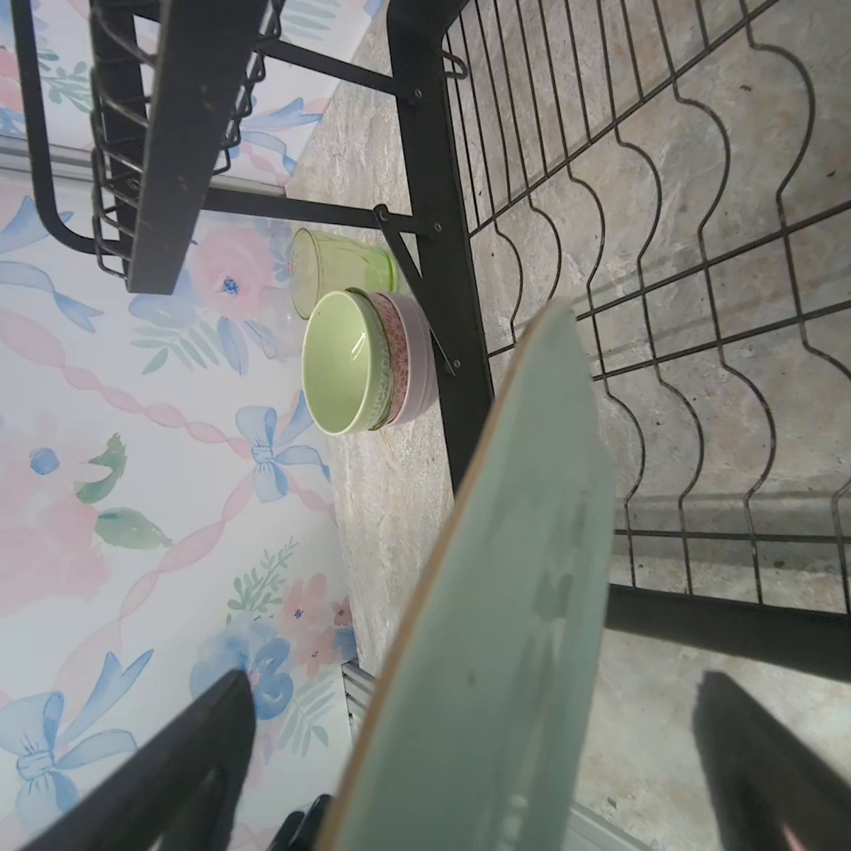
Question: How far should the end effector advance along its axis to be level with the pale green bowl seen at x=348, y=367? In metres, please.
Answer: Approximately 0.361 metres.

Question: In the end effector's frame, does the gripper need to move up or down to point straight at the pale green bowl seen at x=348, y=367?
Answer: Down.

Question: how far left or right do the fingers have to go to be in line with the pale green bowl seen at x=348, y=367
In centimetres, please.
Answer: Left by 11.3 centimetres.

